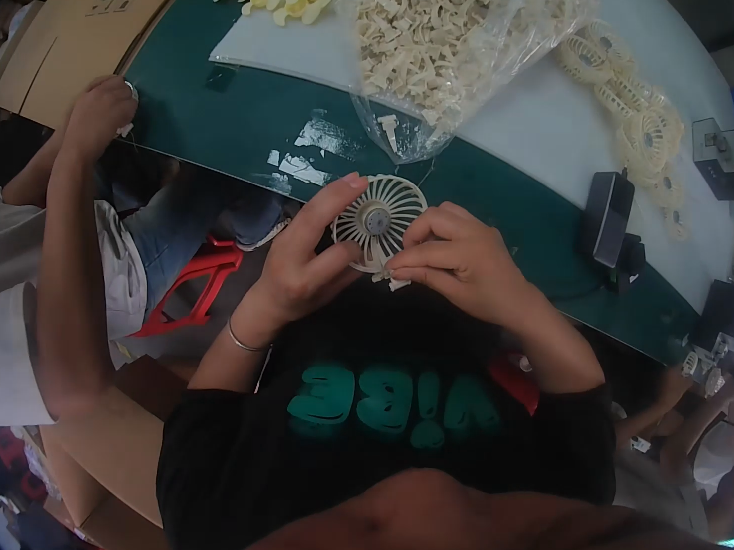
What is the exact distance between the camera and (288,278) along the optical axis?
241 millimetres

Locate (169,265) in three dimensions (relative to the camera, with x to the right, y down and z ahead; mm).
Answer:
(-402, -20, 530)

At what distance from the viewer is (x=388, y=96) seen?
12.55 inches

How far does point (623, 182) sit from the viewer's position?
293 mm

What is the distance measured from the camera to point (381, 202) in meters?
0.28

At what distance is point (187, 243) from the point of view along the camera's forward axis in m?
0.54

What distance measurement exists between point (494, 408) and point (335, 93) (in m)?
0.38

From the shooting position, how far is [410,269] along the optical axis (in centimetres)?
25.4

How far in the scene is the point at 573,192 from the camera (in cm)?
34.9

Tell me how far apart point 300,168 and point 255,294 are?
0.503 ft

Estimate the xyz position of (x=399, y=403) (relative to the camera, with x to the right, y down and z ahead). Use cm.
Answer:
(2.7, 11.1, 24.8)

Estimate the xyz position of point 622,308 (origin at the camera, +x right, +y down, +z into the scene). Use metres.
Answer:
(0.409, 0.055, 0.363)

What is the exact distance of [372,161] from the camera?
0.34 m

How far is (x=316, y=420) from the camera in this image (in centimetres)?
22.8

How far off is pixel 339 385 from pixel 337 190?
16.2 cm
